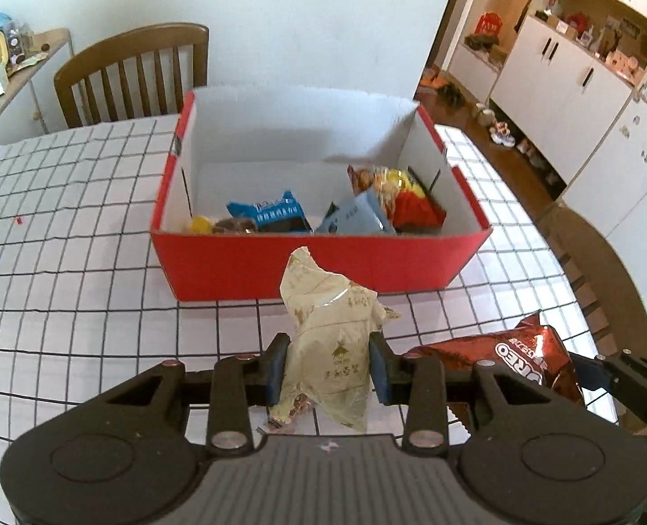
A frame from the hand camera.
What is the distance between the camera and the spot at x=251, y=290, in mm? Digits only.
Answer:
295
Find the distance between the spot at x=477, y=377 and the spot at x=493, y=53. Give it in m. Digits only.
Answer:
2.846
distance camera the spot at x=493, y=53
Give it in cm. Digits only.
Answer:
199.7
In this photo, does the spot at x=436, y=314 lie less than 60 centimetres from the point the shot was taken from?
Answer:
yes
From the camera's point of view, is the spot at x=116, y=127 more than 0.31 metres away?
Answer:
yes
